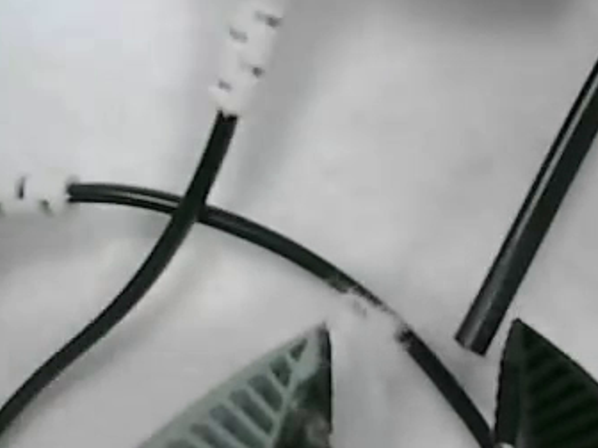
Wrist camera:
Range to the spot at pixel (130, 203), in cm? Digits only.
14.6

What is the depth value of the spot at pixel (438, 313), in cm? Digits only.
14.2

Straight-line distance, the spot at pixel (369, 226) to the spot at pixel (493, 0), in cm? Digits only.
4.5

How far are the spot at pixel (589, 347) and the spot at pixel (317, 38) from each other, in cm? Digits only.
7.2

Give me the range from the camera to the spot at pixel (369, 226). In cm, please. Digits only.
14.4

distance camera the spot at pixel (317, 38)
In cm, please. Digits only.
14.1

